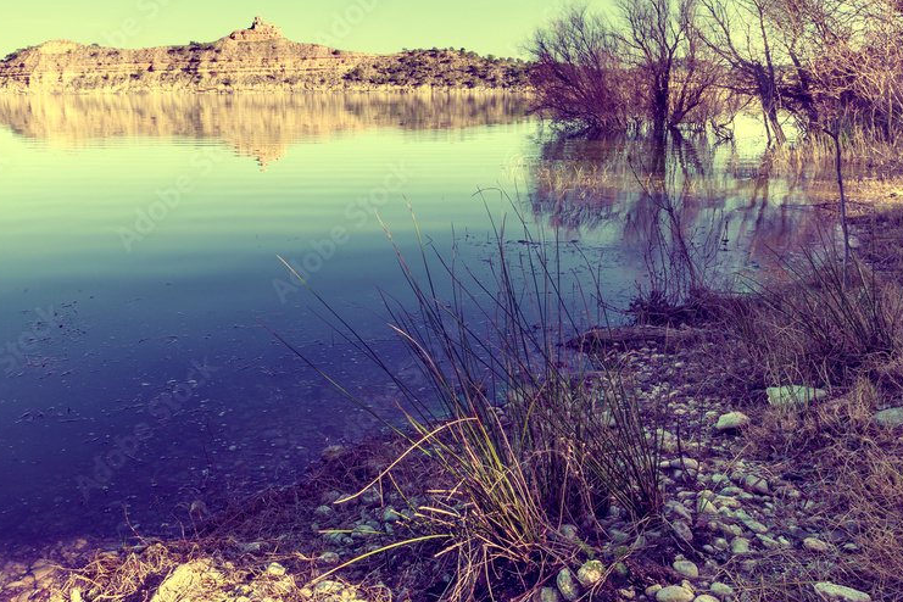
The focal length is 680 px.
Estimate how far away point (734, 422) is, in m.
3.56
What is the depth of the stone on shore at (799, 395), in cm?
360.0
